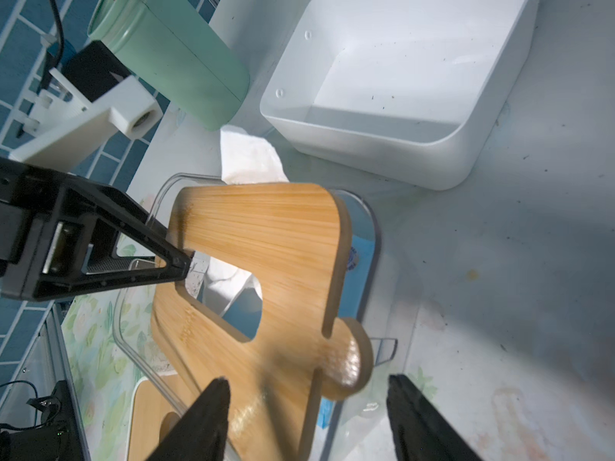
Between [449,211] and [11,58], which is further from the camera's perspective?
[11,58]

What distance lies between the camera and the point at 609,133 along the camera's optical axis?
160 millimetres

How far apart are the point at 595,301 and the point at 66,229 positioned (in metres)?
0.29

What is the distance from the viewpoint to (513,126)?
188mm

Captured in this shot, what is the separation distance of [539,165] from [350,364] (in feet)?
0.60

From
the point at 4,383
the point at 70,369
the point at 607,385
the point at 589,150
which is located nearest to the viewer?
the point at 607,385

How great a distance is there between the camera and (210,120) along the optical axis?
0.39 meters

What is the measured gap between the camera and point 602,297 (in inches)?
5.55

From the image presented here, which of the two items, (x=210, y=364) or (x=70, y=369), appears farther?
(x=70, y=369)

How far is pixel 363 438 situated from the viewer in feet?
0.58

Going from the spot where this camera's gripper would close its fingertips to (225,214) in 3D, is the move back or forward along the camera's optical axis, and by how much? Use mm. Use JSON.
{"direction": "forward", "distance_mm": 58}

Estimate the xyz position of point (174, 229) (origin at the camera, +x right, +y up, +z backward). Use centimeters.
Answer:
(-10.5, 0.1, -20.1)

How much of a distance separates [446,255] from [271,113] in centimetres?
19.7

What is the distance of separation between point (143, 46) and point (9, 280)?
26.4 centimetres

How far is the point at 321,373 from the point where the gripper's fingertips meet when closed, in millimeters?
14

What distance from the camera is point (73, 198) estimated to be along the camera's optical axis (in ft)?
0.48

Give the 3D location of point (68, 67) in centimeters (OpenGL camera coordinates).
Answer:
(-15.2, 9.7, -16.4)

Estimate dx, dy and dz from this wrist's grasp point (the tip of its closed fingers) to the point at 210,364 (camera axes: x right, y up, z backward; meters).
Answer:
(-0.049, -0.011, -0.037)

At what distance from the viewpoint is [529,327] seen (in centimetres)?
15.2

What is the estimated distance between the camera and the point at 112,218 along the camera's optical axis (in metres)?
0.16

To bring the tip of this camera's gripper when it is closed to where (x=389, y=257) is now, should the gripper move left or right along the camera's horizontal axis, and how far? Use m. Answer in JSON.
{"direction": "right", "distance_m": 0.066}

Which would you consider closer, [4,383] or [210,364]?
[210,364]

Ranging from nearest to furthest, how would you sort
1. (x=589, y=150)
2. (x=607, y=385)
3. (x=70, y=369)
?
1. (x=607, y=385)
2. (x=589, y=150)
3. (x=70, y=369)

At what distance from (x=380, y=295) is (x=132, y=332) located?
0.36 meters

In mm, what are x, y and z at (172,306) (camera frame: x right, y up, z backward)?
(-94, -50, -176)

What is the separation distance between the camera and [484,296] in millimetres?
167

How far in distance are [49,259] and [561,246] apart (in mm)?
294
